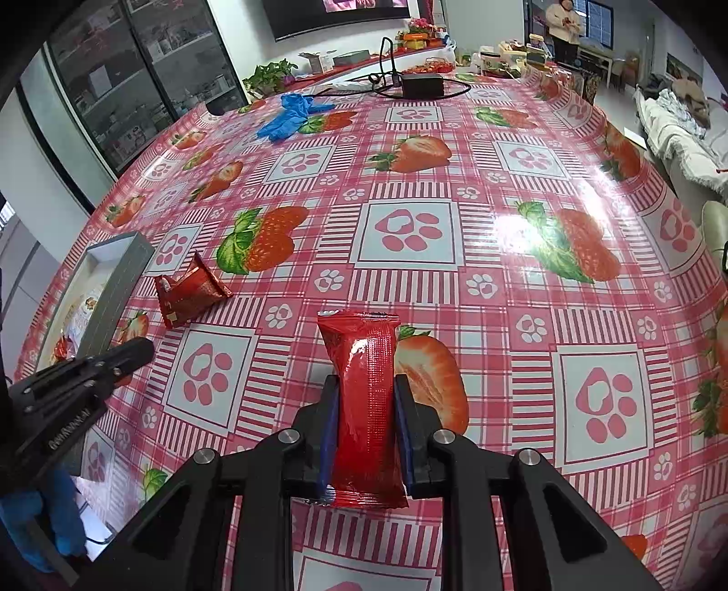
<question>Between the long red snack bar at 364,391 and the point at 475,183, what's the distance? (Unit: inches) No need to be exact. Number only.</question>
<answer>8</answer>
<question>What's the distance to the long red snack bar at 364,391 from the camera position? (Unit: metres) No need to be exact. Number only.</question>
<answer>0.11</answer>
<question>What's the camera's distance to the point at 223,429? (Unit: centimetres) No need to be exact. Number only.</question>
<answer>15</answer>
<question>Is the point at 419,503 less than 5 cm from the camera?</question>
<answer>no</answer>
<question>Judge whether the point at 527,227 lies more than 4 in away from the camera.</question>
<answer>yes</answer>
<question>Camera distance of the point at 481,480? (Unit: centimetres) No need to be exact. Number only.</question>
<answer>6</answer>
